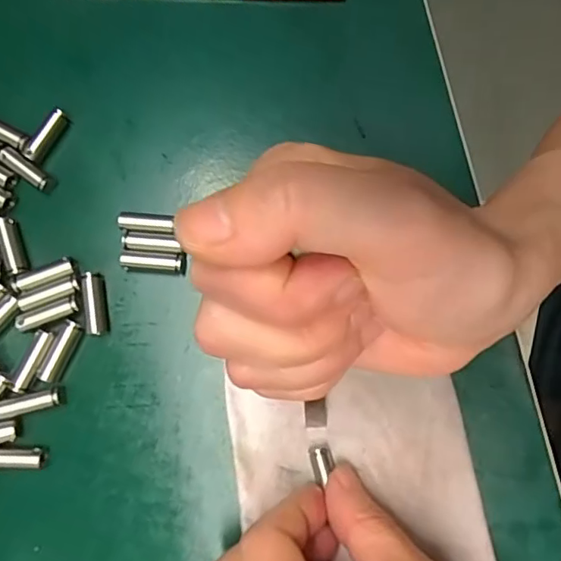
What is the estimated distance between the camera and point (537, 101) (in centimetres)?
67.8

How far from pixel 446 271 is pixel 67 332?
15.1cm

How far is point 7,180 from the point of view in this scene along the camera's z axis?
220 millimetres

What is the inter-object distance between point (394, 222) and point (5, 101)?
20.2cm

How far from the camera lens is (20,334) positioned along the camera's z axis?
20.9cm

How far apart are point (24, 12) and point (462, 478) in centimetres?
26.9

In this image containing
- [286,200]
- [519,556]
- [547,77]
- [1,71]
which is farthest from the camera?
[547,77]

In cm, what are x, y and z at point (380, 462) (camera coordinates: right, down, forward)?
(3.7, 6.7, 19.7)

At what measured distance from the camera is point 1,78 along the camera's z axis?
0.233m

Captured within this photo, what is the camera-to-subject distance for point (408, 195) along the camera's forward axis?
11.2 cm

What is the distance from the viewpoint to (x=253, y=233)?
109 millimetres

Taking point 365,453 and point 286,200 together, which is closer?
point 286,200

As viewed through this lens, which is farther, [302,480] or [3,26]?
[3,26]

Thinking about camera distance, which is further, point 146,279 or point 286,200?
point 146,279

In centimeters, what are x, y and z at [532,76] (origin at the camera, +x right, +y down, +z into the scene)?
(31.3, -25.2, 64.0)

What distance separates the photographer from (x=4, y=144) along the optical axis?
221 mm

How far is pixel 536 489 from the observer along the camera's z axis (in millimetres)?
198

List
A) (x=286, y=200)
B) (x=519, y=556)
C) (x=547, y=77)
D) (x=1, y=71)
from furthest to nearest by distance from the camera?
(x=547, y=77) > (x=1, y=71) > (x=519, y=556) > (x=286, y=200)

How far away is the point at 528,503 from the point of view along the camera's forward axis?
19.7cm

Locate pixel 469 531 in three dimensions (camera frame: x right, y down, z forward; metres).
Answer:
(0.068, 0.090, 0.193)

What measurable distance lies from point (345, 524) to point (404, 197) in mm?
117

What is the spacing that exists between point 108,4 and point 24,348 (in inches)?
6.15

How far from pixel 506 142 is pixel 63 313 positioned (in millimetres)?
677
